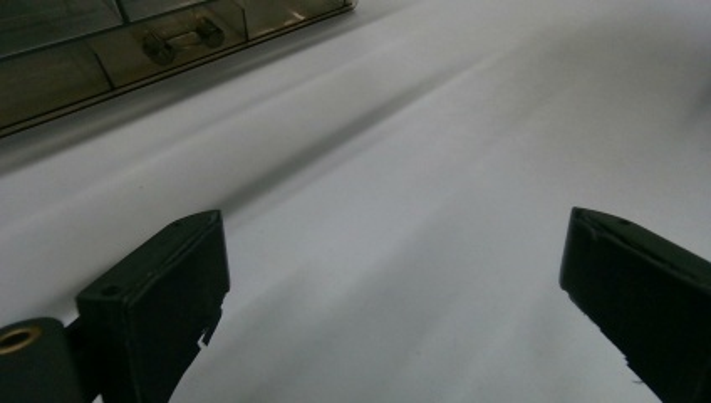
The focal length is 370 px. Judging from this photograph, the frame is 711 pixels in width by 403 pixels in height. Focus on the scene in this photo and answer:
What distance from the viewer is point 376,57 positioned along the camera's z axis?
0.701ft

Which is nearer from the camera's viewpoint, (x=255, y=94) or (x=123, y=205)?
(x=123, y=205)

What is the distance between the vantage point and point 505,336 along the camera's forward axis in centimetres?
12.7

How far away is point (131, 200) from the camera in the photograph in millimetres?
141

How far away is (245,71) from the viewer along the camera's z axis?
19.3 centimetres

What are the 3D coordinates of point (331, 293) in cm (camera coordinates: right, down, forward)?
(-0.9, 3.2, 12.9)

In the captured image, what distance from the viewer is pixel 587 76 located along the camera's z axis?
228mm

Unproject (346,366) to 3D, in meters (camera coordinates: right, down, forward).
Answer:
(-0.003, 0.053, 0.116)

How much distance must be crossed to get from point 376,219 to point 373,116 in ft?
0.200

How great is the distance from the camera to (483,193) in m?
0.164

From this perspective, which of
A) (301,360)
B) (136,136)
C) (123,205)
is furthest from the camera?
(136,136)

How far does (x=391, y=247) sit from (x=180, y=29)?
0.457 ft

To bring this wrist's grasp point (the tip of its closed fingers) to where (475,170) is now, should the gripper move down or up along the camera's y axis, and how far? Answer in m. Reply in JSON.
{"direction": "up", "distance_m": 0.022}

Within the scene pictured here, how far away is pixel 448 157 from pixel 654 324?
122 mm

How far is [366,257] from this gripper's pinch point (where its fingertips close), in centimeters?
3.0

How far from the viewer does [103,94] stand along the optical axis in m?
0.164

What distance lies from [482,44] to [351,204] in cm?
15.7

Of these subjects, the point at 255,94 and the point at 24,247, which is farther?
the point at 255,94

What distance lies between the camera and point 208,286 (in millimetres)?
78

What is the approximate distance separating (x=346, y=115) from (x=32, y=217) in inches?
5.27

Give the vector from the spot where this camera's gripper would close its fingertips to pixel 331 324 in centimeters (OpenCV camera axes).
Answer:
(-1.8, 3.4, 1.0)

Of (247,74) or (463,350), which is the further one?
(247,74)

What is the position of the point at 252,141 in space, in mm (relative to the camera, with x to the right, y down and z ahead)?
(-47, -27, 166)

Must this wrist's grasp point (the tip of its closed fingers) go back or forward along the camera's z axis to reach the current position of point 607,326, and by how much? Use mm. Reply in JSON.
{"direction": "back", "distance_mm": 44}

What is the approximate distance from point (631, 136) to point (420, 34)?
0.448 feet

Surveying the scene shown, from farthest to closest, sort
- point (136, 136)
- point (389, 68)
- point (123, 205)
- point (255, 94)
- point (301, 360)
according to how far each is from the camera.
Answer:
point (389, 68), point (255, 94), point (136, 136), point (123, 205), point (301, 360)

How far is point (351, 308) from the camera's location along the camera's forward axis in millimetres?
127
